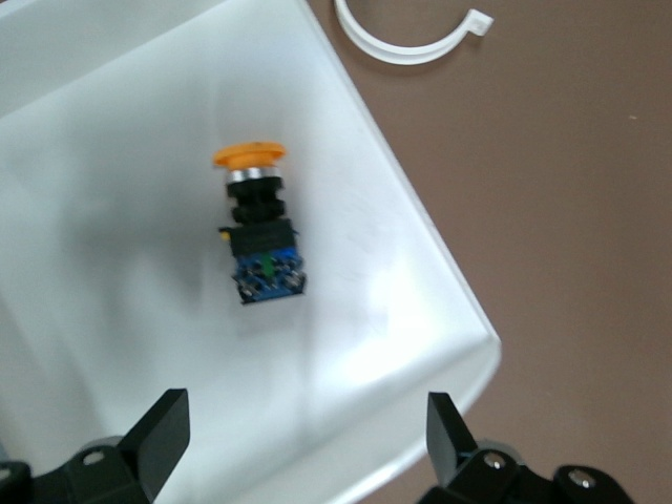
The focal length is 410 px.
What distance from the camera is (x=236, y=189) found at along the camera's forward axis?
209 mm

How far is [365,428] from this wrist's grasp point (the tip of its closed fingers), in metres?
0.074

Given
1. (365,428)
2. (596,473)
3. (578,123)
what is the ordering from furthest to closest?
(578,123)
(365,428)
(596,473)

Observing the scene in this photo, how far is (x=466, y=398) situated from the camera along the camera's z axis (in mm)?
237

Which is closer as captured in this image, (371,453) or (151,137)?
(371,453)

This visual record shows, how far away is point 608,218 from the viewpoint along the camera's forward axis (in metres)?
0.452

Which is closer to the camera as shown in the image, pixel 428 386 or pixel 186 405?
pixel 186 405

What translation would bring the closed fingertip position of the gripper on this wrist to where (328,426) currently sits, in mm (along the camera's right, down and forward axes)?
(5, 40, 70)

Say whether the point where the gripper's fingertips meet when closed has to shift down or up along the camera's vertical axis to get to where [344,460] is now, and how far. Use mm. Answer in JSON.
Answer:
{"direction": "down", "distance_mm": 46}

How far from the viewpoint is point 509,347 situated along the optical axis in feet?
1.469

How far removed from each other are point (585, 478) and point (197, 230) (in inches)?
8.24

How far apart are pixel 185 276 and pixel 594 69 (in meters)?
0.489

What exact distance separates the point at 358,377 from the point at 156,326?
0.121 metres

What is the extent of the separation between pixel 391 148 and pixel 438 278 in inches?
9.35

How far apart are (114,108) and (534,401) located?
1.568 ft

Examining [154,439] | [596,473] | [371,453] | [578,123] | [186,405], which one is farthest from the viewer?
[578,123]

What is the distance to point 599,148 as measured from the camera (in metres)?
0.453

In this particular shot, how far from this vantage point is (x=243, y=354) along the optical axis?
0.777 feet

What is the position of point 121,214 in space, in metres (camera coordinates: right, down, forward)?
(-0.126, -0.022, 0.233)

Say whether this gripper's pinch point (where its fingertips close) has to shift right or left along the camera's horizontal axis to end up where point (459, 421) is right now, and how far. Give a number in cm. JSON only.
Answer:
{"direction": "right", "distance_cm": 4.8}

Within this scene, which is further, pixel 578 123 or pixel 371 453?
pixel 578 123

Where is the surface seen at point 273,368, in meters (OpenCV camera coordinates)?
(-0.038, 0.067, 0.238)

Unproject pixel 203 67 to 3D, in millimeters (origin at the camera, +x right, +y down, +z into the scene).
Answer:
(-79, -109, 236)

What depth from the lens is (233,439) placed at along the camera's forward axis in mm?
237

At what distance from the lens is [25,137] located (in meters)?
0.229

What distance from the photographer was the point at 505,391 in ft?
1.467

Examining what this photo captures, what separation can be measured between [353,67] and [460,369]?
0.345 m
